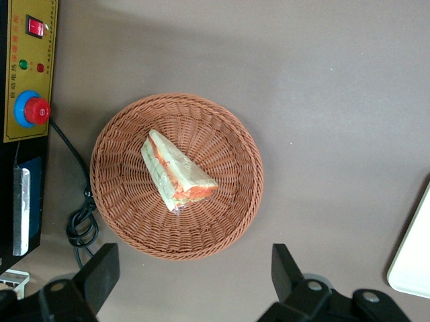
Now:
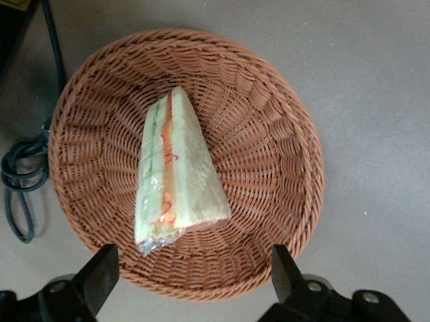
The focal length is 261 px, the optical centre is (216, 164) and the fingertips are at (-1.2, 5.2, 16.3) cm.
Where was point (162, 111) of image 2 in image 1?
[149, 146]
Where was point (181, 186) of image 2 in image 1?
[177, 172]
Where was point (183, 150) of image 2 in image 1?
[170, 157]
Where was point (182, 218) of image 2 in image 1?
[186, 185]
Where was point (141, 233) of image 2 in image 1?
[170, 204]
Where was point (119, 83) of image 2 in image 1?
[118, 145]
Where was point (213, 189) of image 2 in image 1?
[198, 172]
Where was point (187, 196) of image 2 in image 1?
[183, 175]
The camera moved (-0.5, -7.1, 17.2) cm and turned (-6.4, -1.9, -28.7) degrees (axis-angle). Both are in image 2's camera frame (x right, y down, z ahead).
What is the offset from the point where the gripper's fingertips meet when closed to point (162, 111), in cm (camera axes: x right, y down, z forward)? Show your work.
In image 1: (149, 146)
Lens distortion: small
Without the rotation = (149, 146) rotated by (6.4, 1.9, 28.7) degrees = (181, 89)
Shift in y = 89 - 111 = -22 px
Pixels from centre = 89 - 164 = -75 px
Depth = (focal length × move down - pixels from centre × move ahead) / shift = (261 × (-7.1) - (-75) × 17.2) / (-22) = (-1853.1 - (-1290)) / (-22) = -563.1 / (-22) = 25.6 cm
Right of the camera = (x - centre x) × depth / focal length = (162 - 216) × 25.6 / 261 = -5.3 cm
Down from the camera = (y - centre y) × depth / focal length = (111 - 164) × 25.6 / 261 = -5.2 cm
From the fingertips = (right, down, depth) - fingertips = (-5.3, -5.2, 25.6) - (-1.2, 5.2, 16.3) = (-4.1, -10.4, 9.3) cm
Between the fingers? no
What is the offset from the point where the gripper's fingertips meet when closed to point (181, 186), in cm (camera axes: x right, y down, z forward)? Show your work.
In image 1: (177, 172)
Lens distortion: small
Without the rotation = (177, 172) rotated by (6.4, 1.9, 28.7) degrees = (193, 126)
Shift in y = 126 - 186 = -60 px
Pixels from centre = 126 - 164 = -38 px
Depth = (focal length × move down - pixels from centre × move ahead) / shift = (261 × (-7.1) - (-38) × 17.2) / (-60) = (-1853.1 - (-653.6)) / (-60) = -1199.5 / (-60) = 20.0 cm
Right of the camera = (x - centre x) × depth / focal length = (181 - 216) × 20.0 / 261 = -2.7 cm
Down from the camera = (y - centre y) × depth / focal length = (186 - 164) × 20.0 / 261 = 1.7 cm
From the fingertips = (right, down, depth) - fingertips = (-2.7, 1.7, 20.0) - (-1.2, 5.2, 16.3) = (-1.5, -3.5, 3.7) cm
Between the fingers? no
